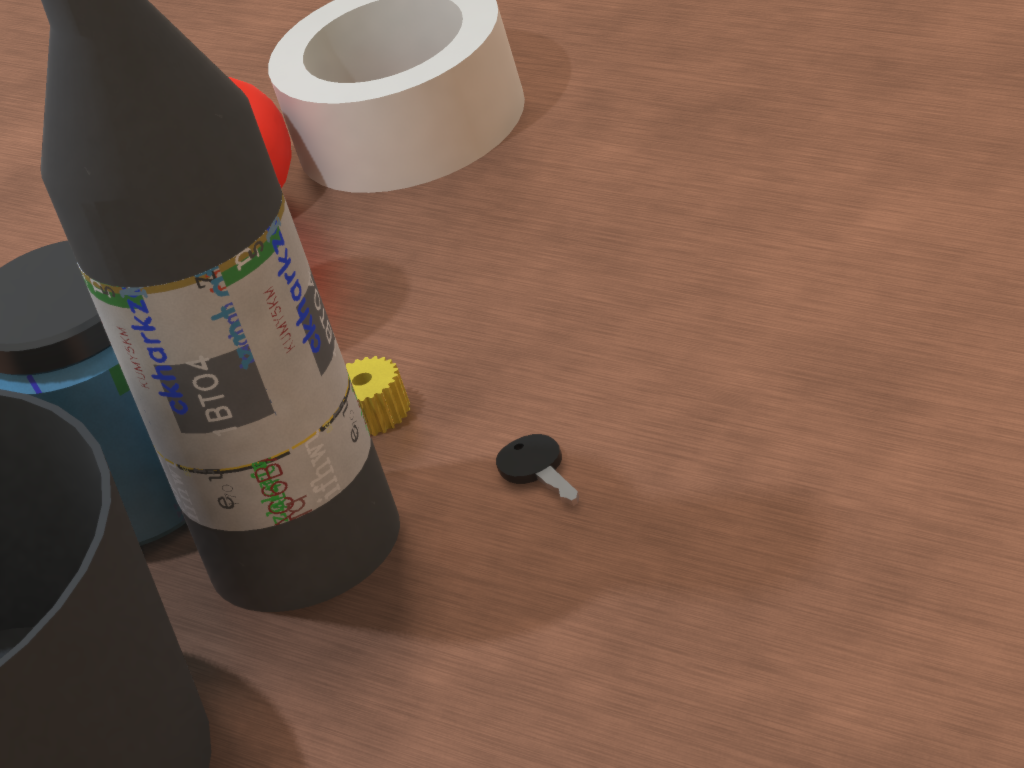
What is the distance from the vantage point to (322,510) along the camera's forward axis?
1033 millimetres

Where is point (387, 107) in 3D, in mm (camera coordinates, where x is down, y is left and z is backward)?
(-122, 55, -1253)

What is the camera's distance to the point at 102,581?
91.8cm

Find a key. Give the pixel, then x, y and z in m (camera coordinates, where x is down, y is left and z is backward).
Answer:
(535, 465), at (0.031, -0.009, -1.080)

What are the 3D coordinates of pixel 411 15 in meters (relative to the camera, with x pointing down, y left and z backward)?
(-0.172, 0.047, -1.329)

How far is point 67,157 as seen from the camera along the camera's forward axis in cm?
95.4

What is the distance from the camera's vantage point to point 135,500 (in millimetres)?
1092

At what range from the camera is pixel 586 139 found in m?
1.271

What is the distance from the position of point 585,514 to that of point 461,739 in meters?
0.119

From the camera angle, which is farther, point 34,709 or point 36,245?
point 36,245

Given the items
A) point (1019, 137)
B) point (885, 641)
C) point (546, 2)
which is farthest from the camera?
point (546, 2)

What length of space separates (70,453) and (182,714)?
0.101 metres

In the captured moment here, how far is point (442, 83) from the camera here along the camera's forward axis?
125.5 cm

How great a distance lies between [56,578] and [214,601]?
6.0cm

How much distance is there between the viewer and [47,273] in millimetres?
1089

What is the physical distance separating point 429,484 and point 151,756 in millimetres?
191

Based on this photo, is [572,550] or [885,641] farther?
[572,550]

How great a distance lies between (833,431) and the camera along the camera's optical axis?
1055 mm
